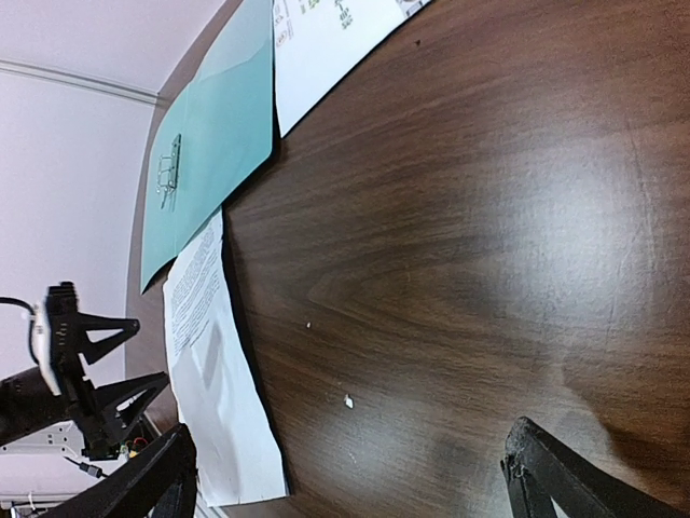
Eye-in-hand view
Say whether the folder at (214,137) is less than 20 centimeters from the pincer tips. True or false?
False
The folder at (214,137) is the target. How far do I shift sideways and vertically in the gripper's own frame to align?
Left by 15.0 centimeters / up by 5.0 centimeters
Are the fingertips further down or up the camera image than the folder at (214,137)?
Down
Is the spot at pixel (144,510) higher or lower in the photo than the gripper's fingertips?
Lower
